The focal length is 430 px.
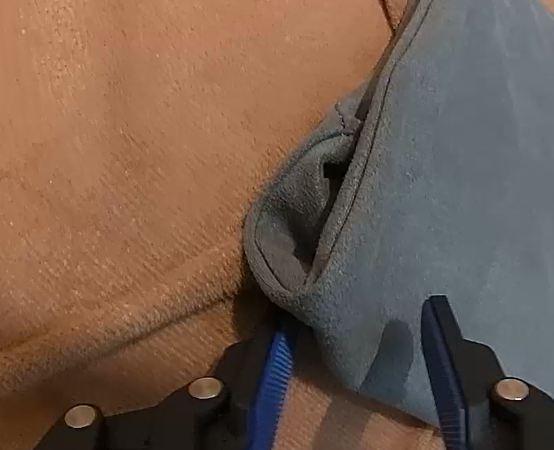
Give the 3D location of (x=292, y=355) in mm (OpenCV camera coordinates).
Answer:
(4, 37, 118)

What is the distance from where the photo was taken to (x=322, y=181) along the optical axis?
4.89 inches

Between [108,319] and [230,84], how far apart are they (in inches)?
2.99

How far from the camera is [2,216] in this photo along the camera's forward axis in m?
0.087

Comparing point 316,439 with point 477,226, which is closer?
point 316,439

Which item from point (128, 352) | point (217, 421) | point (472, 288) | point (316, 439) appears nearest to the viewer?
point (217, 421)

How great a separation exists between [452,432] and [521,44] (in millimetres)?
231

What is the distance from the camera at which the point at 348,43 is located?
151mm

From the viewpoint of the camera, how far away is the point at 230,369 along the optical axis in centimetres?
9.0

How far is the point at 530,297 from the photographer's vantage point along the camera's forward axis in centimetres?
18.3

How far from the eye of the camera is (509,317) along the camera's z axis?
0.560 ft

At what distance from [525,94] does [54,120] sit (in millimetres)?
229

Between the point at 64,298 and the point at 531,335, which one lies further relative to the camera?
the point at 531,335

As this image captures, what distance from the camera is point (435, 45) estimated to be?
0.155 m

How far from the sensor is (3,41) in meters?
0.089

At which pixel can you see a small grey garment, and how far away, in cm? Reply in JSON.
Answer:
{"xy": [492, 145], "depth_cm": 17.6}

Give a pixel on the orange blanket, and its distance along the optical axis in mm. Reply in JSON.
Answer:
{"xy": [75, 26], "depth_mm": 100}

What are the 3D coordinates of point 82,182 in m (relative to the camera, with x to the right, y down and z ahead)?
(-0.050, -0.010, 0.099)

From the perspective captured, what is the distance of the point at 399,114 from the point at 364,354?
0.259 ft
